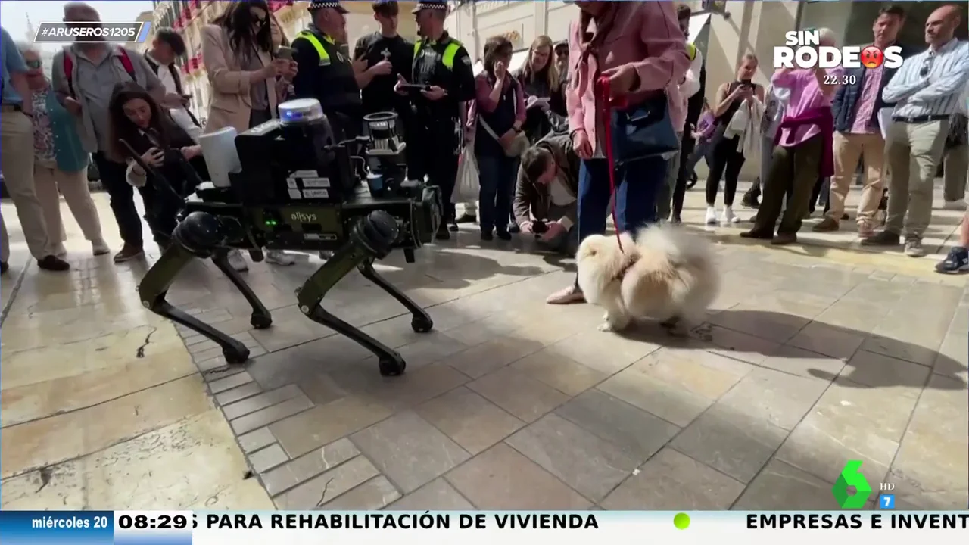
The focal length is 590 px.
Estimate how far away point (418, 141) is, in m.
4.42
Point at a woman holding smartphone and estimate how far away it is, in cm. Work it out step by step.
Position in the image: (497, 137)
Edges: (493, 238), (497, 36)
Size in pixels = sqrt((497 - 493)**2 + (238 - 36)**2) = 202 px
Actual size ~ 154.8 cm
Depth = focal length * actual size / size in pixels = 590 * 154.8 / 202 = 452.1 cm
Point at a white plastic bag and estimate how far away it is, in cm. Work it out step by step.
Position in the image: (466, 178)
Edges: (464, 202), (470, 145)
Size in pixels = sqrt((470 - 464)**2 + (202 - 145)**2) = 57 px
Actual size ~ 46.4 cm
Depth = focal length * actual size / size in pixels = 590 * 46.4 / 57 = 480.3 cm
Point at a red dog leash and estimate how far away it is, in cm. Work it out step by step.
Position in the image: (606, 138)
Edges: (605, 76), (620, 250)
Size in pixels = sqrt((620 - 605)**2 + (250 - 76)**2) = 175 px
Actual size ~ 74.2 cm
Depth = focal length * actual size / size in pixels = 590 * 74.2 / 175 = 250.2 cm
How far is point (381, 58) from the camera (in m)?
4.21
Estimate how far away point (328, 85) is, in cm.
376.4
